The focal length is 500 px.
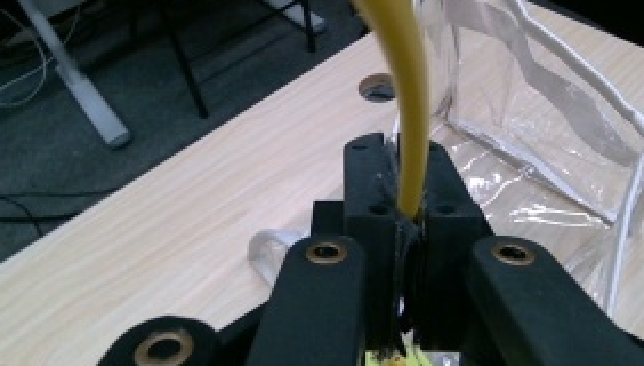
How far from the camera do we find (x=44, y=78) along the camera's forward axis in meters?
1.775

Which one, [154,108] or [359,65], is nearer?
[359,65]

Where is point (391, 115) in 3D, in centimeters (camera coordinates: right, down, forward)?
(7.6, -7.3, 52.9)

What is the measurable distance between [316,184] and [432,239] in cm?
40.2

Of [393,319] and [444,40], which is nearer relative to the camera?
[393,319]

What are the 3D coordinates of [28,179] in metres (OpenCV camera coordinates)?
(-0.845, -0.012, 1.471)

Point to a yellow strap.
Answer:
(398, 72)

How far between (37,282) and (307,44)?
1376mm

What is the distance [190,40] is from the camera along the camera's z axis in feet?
5.905

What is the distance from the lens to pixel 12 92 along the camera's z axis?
5.750ft

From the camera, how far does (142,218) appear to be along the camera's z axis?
0.485 m

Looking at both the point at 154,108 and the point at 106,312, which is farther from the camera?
the point at 154,108

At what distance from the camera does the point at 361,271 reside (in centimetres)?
7.1

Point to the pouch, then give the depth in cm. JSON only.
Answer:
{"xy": [535, 117], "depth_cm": 35.1}

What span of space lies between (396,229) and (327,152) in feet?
1.395

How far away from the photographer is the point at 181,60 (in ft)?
4.523

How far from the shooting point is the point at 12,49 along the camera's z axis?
6.247 ft

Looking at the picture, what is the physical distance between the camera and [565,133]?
332 mm

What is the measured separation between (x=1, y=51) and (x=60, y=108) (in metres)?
0.498
